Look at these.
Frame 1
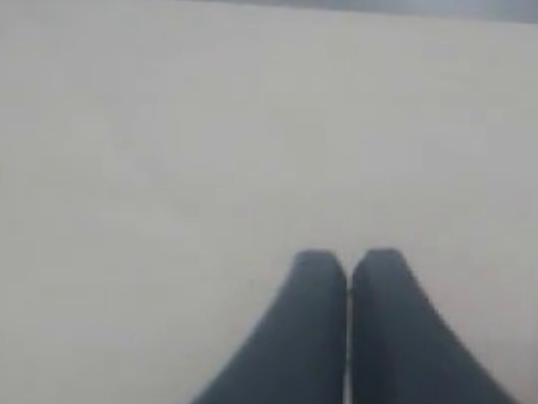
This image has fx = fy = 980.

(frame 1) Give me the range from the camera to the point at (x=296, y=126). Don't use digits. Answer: Fifty-five centimetres.
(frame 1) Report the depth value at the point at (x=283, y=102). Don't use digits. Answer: Fifty-seven centimetres.
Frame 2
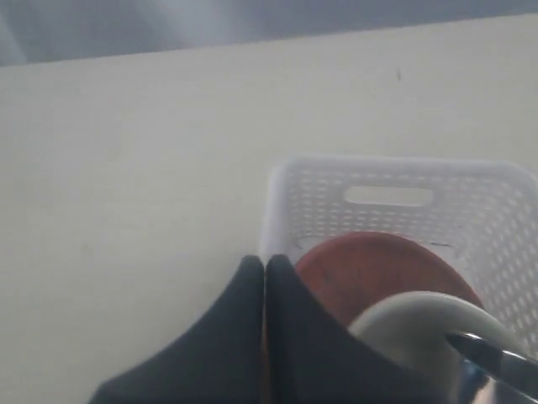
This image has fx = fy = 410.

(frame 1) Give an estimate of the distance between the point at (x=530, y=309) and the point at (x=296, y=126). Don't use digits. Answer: Seventeen centimetres.
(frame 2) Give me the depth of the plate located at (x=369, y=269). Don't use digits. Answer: Twenty-four centimetres.
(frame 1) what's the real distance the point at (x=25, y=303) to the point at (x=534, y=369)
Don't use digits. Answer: Twenty-four centimetres.
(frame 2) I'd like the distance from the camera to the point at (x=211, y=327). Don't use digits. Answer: Eight centimetres.
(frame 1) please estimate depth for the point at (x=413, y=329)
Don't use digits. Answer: Ten centimetres.
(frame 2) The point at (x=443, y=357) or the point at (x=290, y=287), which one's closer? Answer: The point at (x=290, y=287).
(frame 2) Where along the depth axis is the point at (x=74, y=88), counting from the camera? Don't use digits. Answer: Forty-two centimetres.
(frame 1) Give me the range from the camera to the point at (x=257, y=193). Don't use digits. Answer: Fifty-two centimetres.
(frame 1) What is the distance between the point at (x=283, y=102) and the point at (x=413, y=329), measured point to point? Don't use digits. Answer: Forty-eight centimetres.
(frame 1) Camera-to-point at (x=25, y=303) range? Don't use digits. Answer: Forty-eight centimetres.
